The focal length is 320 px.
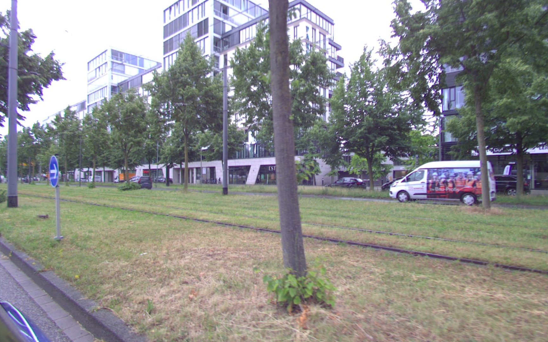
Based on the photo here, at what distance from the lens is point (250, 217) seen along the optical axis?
1007 cm

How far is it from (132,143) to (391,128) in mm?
23157

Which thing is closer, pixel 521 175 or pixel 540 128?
pixel 521 175

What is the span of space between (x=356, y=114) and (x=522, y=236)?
19.5 meters

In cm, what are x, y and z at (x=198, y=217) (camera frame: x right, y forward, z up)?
(-241, 1016, -144)

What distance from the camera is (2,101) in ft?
52.1

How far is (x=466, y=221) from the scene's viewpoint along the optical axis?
882cm

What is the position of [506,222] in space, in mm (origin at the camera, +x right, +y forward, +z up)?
(6380, 8600, -1385)

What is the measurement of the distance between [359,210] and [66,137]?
4410 cm

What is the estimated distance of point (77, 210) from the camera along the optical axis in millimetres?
12822

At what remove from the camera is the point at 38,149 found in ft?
198

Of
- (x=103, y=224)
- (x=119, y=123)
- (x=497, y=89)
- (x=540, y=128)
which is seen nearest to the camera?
(x=103, y=224)

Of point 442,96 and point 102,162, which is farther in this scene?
point 102,162

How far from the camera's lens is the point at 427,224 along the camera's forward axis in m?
8.34

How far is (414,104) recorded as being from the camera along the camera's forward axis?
13658 millimetres

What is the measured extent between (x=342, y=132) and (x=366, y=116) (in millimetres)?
2953

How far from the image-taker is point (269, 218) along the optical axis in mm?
9586

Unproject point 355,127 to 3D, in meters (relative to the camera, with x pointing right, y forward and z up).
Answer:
(6.60, 25.59, 3.42)

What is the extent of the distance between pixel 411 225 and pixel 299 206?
22.1ft

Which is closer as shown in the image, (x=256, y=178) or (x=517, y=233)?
(x=517, y=233)

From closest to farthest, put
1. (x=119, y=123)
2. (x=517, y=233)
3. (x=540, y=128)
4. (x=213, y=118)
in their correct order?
(x=517, y=233) → (x=540, y=128) → (x=213, y=118) → (x=119, y=123)

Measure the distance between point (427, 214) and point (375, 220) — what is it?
2.48 metres

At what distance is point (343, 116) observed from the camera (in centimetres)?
2585
